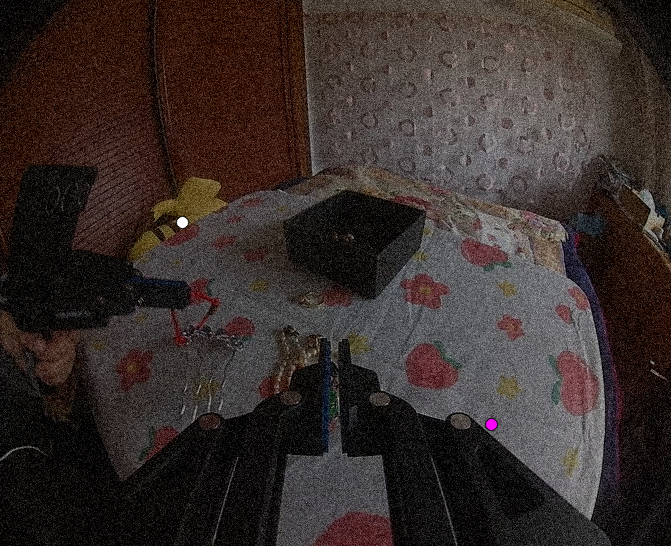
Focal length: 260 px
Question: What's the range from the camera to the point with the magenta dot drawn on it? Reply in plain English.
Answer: Approximately 15.4 centimeters.

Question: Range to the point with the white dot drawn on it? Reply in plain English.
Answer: Approximately 66.7 centimeters.

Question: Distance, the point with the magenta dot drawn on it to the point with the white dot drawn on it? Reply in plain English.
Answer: Best guess: 83.0 centimeters.

